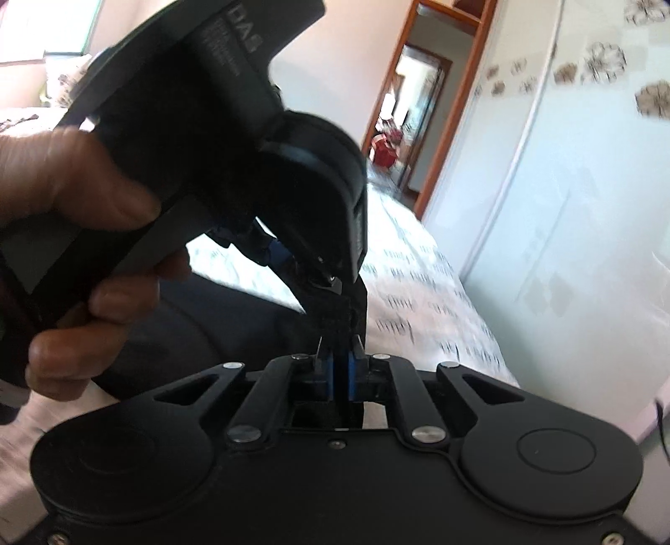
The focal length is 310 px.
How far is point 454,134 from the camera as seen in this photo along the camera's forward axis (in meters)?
1.439

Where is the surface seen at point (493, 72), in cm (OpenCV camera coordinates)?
(71.3, -91.3, 108.7)

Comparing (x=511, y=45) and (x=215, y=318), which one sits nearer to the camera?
(x=215, y=318)

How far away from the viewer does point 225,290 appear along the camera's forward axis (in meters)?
0.268

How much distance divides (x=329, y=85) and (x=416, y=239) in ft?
7.535

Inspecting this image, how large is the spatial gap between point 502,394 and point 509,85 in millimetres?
1306

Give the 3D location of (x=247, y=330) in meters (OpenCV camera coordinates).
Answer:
(-0.070, 0.045, 0.232)

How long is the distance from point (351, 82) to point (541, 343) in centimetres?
246.5

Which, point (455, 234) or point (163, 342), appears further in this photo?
point (455, 234)

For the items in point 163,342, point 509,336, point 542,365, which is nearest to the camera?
point 163,342

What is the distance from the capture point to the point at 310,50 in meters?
2.122

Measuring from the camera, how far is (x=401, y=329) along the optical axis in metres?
0.296

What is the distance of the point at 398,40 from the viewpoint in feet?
6.804

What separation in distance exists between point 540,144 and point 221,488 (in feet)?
3.106

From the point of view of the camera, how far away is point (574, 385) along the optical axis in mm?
419

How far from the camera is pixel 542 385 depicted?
19.69 inches

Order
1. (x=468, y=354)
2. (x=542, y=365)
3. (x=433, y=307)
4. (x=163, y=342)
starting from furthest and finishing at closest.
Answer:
(x=542, y=365) → (x=433, y=307) → (x=468, y=354) → (x=163, y=342)

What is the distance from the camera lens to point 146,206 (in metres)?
0.065

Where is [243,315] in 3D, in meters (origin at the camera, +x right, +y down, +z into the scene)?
(-0.077, 0.035, 0.245)

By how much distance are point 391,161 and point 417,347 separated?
180.38 inches

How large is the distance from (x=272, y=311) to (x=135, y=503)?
0.233 metres

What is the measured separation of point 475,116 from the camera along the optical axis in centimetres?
123.0

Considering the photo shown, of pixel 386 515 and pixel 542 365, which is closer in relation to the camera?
pixel 386 515
